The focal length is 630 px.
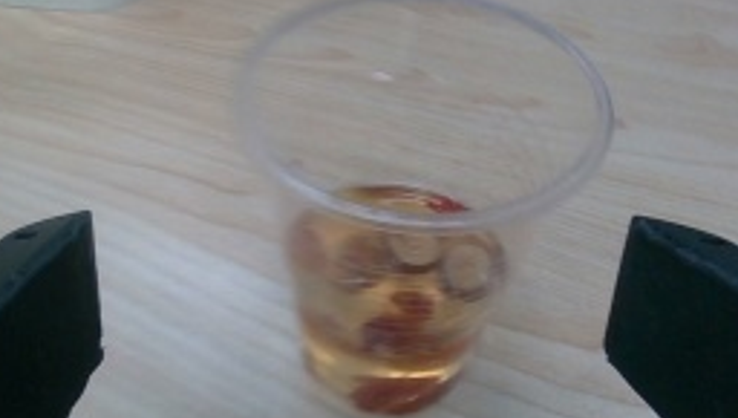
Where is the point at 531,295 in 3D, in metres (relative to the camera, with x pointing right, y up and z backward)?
(0.050, -0.027, -0.203)

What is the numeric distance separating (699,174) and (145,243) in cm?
20.0

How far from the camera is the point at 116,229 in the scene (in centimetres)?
21.2

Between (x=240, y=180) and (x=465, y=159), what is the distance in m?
0.081

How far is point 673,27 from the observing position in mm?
308

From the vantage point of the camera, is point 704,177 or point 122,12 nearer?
point 704,177

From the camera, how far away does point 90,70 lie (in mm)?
272

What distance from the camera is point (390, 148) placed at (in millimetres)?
222

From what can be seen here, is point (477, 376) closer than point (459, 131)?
Yes

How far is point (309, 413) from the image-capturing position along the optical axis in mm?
171

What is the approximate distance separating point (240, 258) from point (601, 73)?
176 millimetres

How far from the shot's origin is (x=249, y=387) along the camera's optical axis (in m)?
0.175

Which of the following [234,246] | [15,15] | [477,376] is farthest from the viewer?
[15,15]

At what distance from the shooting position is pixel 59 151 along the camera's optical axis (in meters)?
0.236

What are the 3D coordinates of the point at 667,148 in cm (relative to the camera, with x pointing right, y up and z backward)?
(11.1, 2.3, -25.2)

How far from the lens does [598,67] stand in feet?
0.931

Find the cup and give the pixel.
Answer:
(402, 307)
